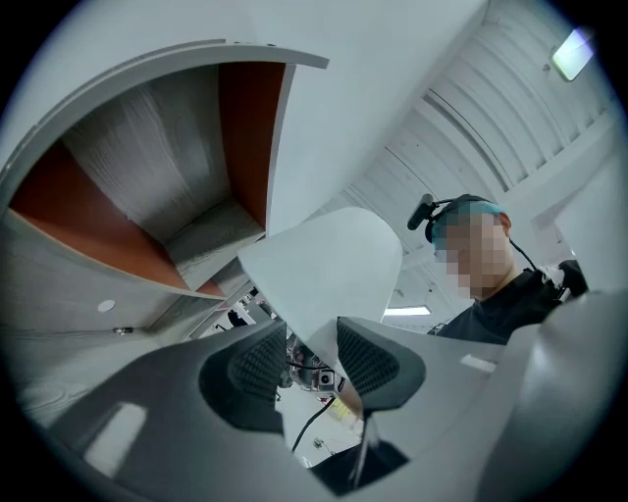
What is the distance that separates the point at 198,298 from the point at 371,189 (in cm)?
204.0

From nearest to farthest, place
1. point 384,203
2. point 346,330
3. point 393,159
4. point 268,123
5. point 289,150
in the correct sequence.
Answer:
point 346,330, point 268,123, point 289,150, point 393,159, point 384,203

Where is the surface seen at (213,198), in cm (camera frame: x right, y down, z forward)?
(-23.0, -11.5, 29.0)

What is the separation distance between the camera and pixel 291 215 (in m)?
0.88

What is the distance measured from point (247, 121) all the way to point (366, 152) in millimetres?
1200

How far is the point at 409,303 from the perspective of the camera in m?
2.63

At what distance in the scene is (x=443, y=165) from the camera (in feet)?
3.45

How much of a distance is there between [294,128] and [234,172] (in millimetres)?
222

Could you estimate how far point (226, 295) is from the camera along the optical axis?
1.672 feet

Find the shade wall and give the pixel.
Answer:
[334, 265]

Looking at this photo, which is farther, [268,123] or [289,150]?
[289,150]

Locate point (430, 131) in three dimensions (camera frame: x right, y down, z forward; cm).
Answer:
(106.1, -107.6, 93.3)

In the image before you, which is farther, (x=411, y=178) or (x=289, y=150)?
(x=411, y=178)

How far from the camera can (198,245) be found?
0.27 metres

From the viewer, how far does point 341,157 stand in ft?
2.49

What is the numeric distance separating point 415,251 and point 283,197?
2.04 meters

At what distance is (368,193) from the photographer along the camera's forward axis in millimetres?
1871

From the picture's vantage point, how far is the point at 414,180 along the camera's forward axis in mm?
1370
